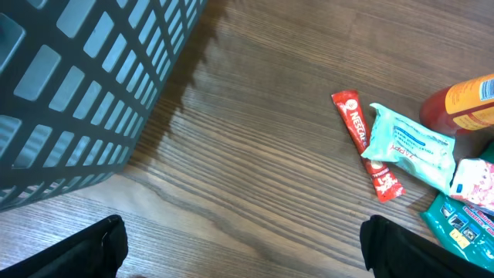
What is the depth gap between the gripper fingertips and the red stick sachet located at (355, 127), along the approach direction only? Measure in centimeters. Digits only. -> 23.4
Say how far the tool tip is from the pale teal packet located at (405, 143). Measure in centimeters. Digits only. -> 28.8
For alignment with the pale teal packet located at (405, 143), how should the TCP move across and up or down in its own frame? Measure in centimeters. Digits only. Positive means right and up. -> (19.4, -6.6)
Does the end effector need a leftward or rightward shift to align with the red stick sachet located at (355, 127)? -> right
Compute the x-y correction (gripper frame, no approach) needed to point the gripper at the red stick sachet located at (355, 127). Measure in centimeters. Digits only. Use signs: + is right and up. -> (14.2, -5.8)
